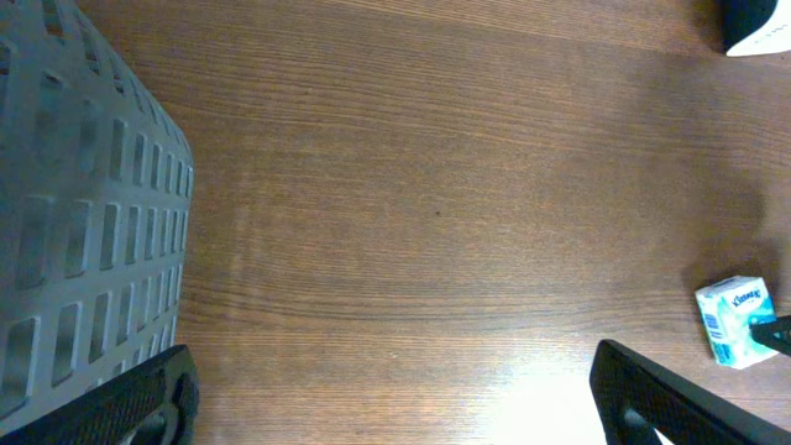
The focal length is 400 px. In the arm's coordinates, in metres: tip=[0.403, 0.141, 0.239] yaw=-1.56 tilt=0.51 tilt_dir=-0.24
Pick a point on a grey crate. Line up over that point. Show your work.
Grey crate: pixel (74, 247)
Spot straight below the gripper: (355, 274)
Gap right in the image ≈ -0.105 m
Gap up in the image ≈ 0.026 m
Image right, in the arm's axes = (cos(yaw), sin(yaw)) = (cos(-1.56), sin(-1.56)) = (0.011, -1.000)
Image up, in the arm's axes = (-sin(yaw), cos(yaw)) = (1.000, 0.011)
Move = gap right × image right + gap up × image up = -0.105 × (0.011, -1.000) + 0.026 × (1.000, 0.011) = (0.025, 0.105) m
Target = tip + move = (0.403, 0.141) + (0.025, 0.105) = (0.428, 0.246) m
Length of the move = √(0.025² + 0.105²) = 0.108 m
Lined up to begin with (within 0.02 m)? 0.108 ≥ 0.02, so no
